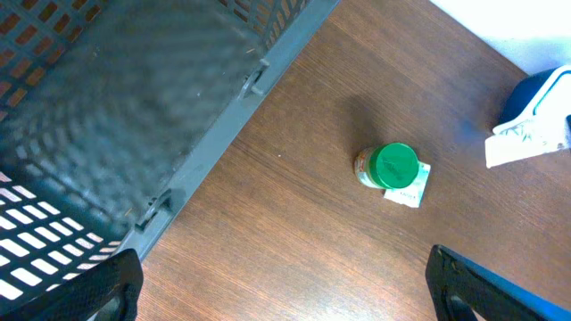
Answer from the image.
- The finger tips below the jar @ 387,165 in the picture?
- Yes.
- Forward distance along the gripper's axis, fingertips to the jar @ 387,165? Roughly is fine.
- Estimated 29 cm.
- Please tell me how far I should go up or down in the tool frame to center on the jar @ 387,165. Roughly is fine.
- Move 11 cm down.
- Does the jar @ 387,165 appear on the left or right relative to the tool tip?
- For the jar @ 387,165, it's right.
